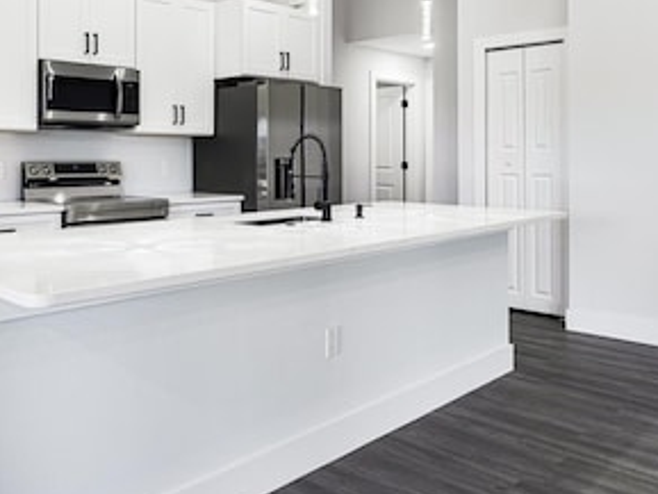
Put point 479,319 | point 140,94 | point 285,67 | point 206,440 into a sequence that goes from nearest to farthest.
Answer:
point 206,440 → point 479,319 → point 140,94 → point 285,67

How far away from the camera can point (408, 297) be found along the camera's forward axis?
3.37m

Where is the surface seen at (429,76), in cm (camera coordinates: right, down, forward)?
(115, -204, 836)

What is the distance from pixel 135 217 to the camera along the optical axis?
4407mm

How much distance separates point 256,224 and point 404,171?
16.3ft

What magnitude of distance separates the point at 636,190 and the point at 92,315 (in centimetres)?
397

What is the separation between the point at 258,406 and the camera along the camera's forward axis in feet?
8.51

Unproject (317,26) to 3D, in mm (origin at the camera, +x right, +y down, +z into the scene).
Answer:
(-98, -1809, 5588)

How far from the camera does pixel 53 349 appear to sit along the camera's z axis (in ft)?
6.24

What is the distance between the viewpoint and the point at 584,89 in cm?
498

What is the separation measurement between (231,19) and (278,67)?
1.91ft

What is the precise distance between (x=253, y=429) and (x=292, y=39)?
389 cm

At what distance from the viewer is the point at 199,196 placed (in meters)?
5.09

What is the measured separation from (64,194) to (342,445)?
2522mm

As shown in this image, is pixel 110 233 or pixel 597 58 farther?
pixel 597 58

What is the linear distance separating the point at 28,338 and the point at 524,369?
3122 mm

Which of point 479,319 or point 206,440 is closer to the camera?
point 206,440

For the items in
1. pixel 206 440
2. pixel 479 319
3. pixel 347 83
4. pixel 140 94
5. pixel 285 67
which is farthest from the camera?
pixel 347 83

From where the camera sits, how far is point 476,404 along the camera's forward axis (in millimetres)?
3679

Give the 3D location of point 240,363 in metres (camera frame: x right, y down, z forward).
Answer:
(-0.32, 0.40, 2.50)

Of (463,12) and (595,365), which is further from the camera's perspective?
(463,12)

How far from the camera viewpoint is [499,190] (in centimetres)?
570

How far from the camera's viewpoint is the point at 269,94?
514 centimetres
